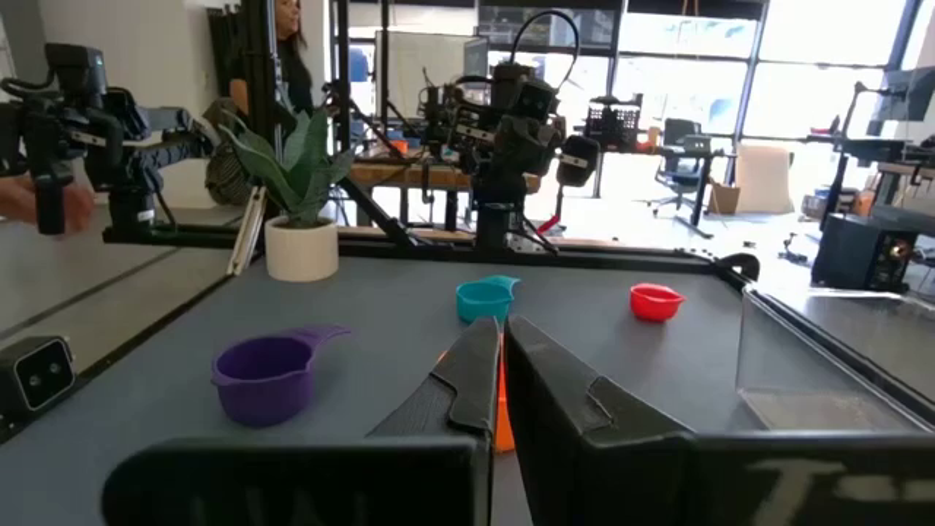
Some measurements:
Prompt: Turning the picture a quarter turn counterclockwise, is the purple cup at <271, 403> then below or above the red cup at <658, 300>?
Response: below

Prompt: Is `depth(the light blue cup at <485, 294>) - depth(the purple cup at <271, 403>)` negative or positive?
Response: positive

Prompt: Suppose I flip the picture like a mirror. Where does the light blue cup at <485, 294> land relative to the red cup at <658, 300>: left or right?
Response: right

Prompt: If the purple cup at <271, 403> tows the light blue cup at <485, 294> behind it, which way is the pair heading in the image, left or right?
Response: left

Prompt: Printing this photo line by line beginning at the top, would the purple cup at <271, 403> start printing earlier than the red cup at <658, 300>?
Response: no

Prompt: If the photo were a map with north at the top, would the purple cup at <271, 403> be north of the light blue cup at <485, 294>?
Response: no

